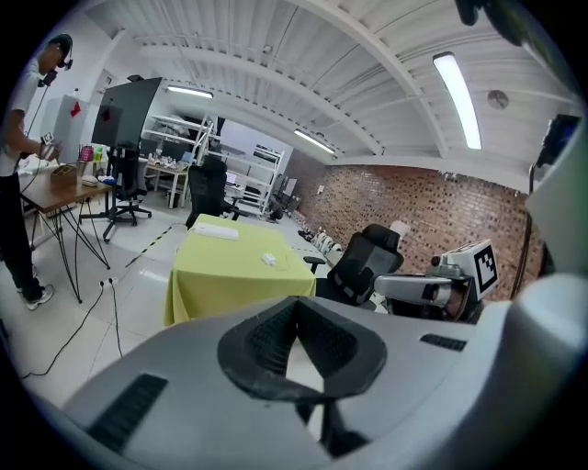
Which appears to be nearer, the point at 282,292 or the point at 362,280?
the point at 282,292

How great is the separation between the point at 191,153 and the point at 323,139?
347.9 cm

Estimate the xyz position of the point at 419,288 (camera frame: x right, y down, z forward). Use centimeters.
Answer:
(14.9, 6.9, 12.6)

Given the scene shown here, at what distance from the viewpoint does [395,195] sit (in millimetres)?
2231

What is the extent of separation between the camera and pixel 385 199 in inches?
95.01

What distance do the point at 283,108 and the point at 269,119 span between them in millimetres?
586

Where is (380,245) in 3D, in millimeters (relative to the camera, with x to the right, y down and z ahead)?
(719, 124, 1055)

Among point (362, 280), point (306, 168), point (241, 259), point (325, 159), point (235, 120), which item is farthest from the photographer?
point (306, 168)

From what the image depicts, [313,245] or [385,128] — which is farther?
[313,245]

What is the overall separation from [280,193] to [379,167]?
5305 millimetres

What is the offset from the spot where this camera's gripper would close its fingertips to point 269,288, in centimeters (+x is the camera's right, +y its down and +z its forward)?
(-11.4, 18.7, 43.4)

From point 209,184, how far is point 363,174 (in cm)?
325.3

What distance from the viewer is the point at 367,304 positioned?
0.79 meters

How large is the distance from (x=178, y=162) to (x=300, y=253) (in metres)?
3.25

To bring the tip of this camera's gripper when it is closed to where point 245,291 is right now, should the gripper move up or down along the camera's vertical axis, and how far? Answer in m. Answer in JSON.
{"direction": "down", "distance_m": 0.184}

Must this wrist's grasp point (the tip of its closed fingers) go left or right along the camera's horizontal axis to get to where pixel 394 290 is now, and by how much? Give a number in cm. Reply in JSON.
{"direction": "right", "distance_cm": 11.3}

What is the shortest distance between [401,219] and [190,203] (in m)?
4.41

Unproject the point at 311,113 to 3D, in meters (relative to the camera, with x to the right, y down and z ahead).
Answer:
(0.373, -2.638, 2.543)

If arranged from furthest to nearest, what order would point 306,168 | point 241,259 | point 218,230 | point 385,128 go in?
point 306,168, point 385,128, point 218,230, point 241,259

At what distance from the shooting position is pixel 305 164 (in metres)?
6.23

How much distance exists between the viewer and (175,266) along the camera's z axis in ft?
1.23

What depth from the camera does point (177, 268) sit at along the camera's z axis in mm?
372

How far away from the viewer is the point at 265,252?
711mm

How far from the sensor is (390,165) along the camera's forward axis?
2405mm

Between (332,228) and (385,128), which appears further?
(332,228)

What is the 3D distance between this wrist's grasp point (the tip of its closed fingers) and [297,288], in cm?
54.7

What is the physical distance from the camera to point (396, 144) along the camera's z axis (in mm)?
2242
